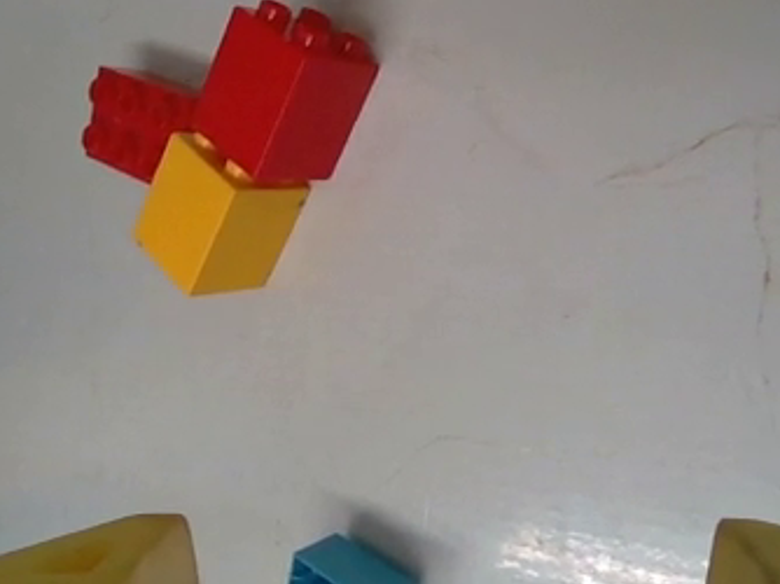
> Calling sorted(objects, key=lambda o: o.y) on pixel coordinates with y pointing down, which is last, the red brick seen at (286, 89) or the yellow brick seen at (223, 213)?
The yellow brick.
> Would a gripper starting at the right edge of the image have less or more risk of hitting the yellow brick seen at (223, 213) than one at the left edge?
Less.
